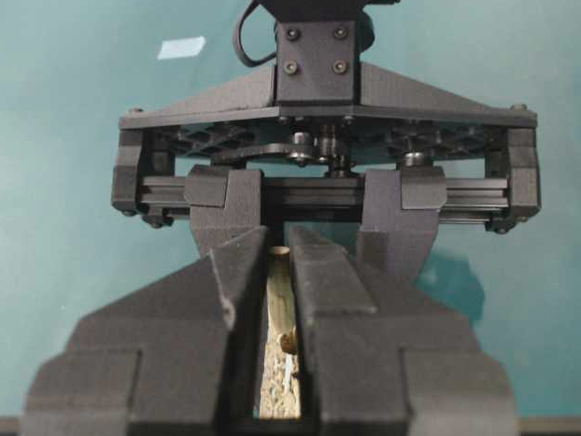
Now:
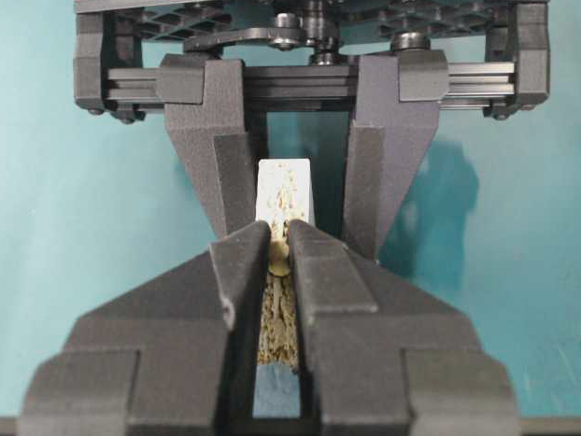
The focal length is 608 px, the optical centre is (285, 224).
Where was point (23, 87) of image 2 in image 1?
[68, 199]
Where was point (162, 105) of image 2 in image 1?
[188, 208]
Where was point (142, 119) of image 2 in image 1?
[170, 224]
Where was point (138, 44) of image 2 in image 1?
[172, 159]
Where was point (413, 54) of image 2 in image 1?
[415, 169]
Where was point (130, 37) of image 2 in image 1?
[165, 153]
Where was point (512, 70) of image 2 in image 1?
[505, 186]
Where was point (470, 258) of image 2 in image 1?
hidden
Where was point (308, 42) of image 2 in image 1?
[322, 159]
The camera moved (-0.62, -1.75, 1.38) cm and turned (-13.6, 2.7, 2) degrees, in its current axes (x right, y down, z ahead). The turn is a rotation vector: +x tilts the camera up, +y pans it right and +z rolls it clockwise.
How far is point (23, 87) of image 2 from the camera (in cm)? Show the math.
In image 1: (68, 199)
Lens distortion: small
With the camera's turn undone = (68, 199) rotated by (13.6, -2.7, -2) degrees = (23, 57)
Parallax in y = 57 - 87 = -30 px
Pixels from centre = 57 - 224 = -167 px
Depth = (focal length × move down - pixels from centre × move ahead) / parallax = (608 × (-1.75) - (-167) × 1.38) / (-30) = (-1064 - (-230.46)) / (-30) = -833.54 / (-30) = 27.8 cm
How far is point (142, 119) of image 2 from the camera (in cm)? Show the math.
In image 1: (170, 224)
Lens distortion: small
With the camera's turn undone = (170, 224) rotated by (13.6, -2.7, -2) degrees = (134, 81)
Parallax in y = 81 - 119 = -38 px
Pixels from centre = 81 - 224 = -143 px
Depth = (focal length × move down - pixels from centre × move ahead) / parallax = (608 × (-1.75) - (-143) × 1.38) / (-38) = (-1064 - (-197.34)) / (-38) = -866.66 / (-38) = 22.8 cm
